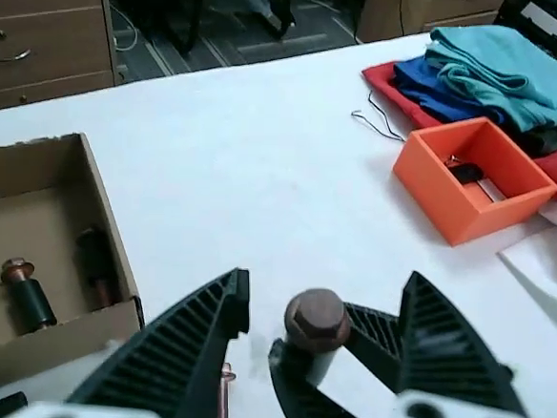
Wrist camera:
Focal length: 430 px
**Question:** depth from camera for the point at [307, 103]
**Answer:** Somewhere near 51.3 cm.

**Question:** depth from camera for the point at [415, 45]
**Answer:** Somewhere near 64.9 cm.

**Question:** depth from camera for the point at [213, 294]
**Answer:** Somewhere near 11.9 cm.

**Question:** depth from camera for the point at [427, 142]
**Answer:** Somewhere near 43.5 cm.

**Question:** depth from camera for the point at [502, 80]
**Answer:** Somewhere near 46.8 cm.

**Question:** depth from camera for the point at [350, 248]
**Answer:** Somewhere near 38.1 cm.

